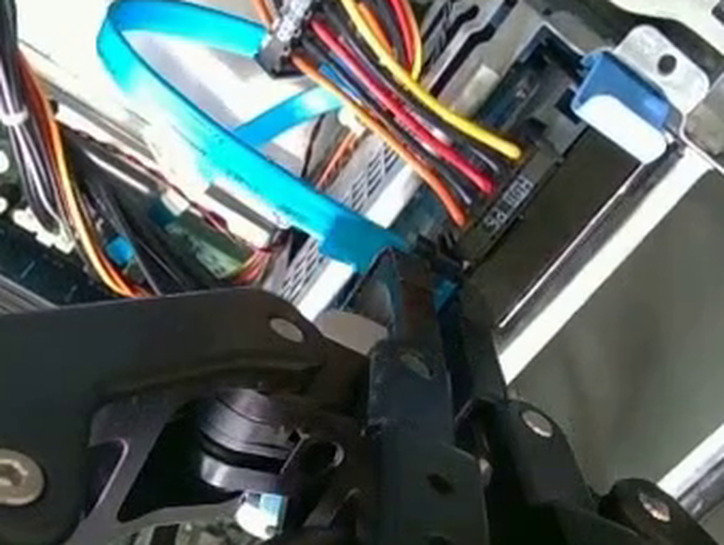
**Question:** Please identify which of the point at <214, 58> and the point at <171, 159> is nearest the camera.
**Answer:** point at <171, 159>

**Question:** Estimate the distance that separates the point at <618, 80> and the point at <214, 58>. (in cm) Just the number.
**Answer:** 18.7

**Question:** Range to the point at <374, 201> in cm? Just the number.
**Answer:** 17.1

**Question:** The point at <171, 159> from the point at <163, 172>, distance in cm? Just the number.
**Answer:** 0.6

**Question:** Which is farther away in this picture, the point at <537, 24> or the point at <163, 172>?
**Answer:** point at <163, 172>

